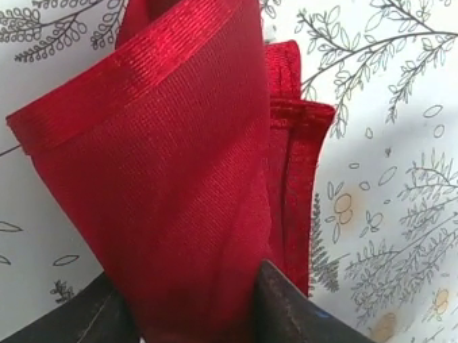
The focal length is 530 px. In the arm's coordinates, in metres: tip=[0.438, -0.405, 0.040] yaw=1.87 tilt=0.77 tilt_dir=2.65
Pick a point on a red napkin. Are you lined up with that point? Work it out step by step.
Red napkin: at (164, 150)
Going straight down, the gripper lands at: (195, 270)
Error right in the picture ≈ -0.023 m
Error up in the picture ≈ 0.044 m
Picture right, in the arm's axes = (cos(yaw), sin(yaw)) = (cos(1.87), sin(1.87)) = (-0.295, 0.956)
Picture up, in the arm's axes = (-sin(yaw), cos(yaw)) = (-0.956, -0.295)
Move = error right × picture right + error up × picture up = -0.023 × (-0.295, 0.956) + 0.044 × (-0.956, -0.295) = (-0.035, -0.035) m
Goal = tip + move = (0.438, -0.405) + (-0.035, -0.035) = (0.403, -0.440) m
Length of the move = √((-0.035)² + (-0.035)²) = 0.049 m
Lined up (within 0.02 m)? 0.049 ≥ 0.02, so no
